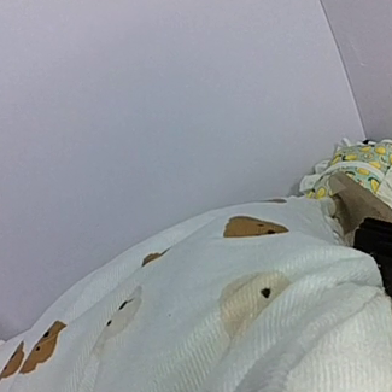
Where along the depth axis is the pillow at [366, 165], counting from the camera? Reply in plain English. 593 mm.
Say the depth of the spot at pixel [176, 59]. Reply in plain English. Roughly 596 mm.
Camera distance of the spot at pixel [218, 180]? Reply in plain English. 668 mm from the camera.
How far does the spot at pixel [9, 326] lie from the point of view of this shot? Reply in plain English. I'd say 575 mm.
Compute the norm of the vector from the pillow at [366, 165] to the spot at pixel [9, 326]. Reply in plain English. 608 mm or so.
